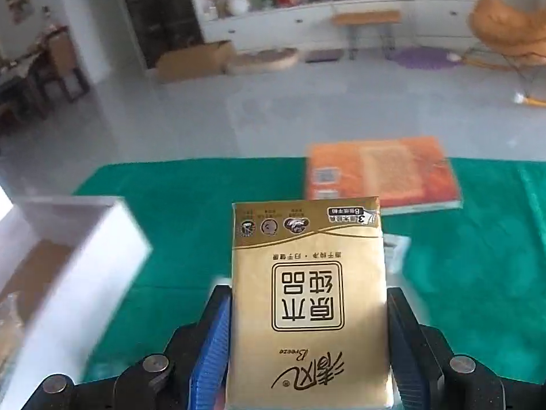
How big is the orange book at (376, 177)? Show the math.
Physical span ≈ 20.7 cm
Edges: (306, 182), (453, 172)
Apparent span = √((453 − 306)² + (182 − 172)²) = 147 px
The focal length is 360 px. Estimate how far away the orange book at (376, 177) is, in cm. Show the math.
Distance from the camera = focal length × physical span / apparent span = 360 × 20.7 / 147 = 50.7 cm
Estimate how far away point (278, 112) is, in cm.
199.3
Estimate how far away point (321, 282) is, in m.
0.108
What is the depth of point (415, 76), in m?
2.019
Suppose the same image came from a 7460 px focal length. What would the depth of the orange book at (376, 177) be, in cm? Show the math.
Distance from the camera = focal length × physical span / apparent span = 7460 × 20.7 / 147 = 1050.5 cm
